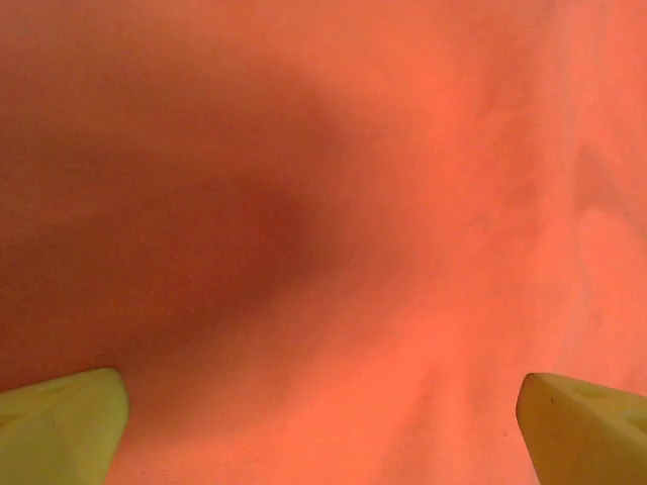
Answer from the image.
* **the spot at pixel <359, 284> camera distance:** 5.3 inches
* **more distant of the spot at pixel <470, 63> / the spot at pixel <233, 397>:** the spot at pixel <470, 63>
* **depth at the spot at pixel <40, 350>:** 3.3 inches
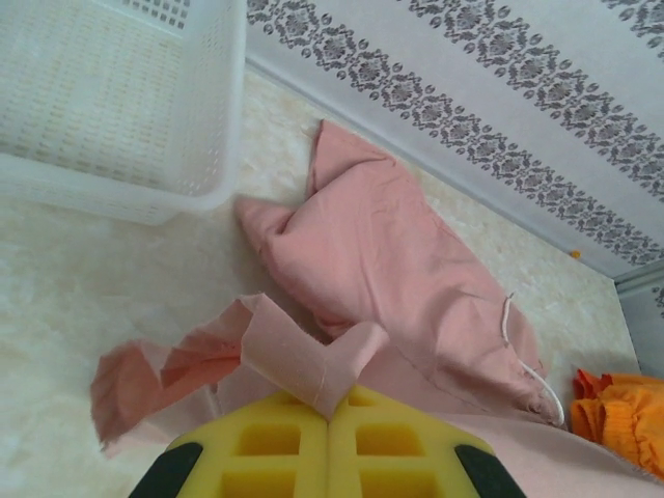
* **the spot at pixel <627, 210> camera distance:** 29.3 inches
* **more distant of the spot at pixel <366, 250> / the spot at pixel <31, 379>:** the spot at pixel <366, 250>
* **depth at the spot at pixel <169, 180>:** 16.2 inches
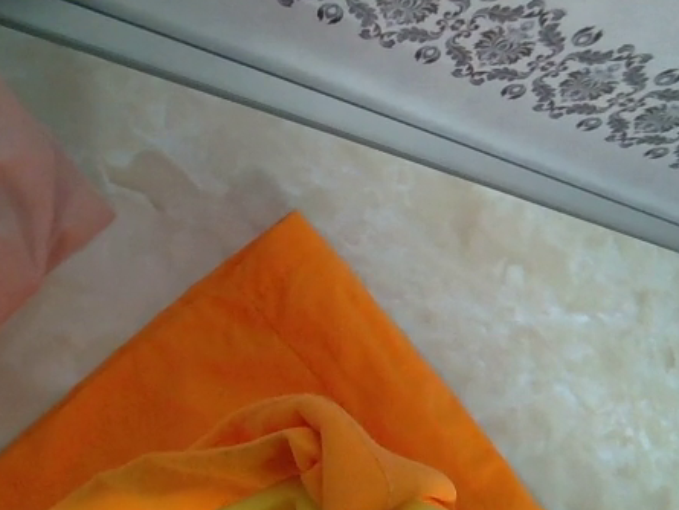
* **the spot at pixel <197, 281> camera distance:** 11.8 inches
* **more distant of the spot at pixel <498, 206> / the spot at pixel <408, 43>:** the spot at pixel <498, 206>
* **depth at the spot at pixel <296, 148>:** 13.4 inches
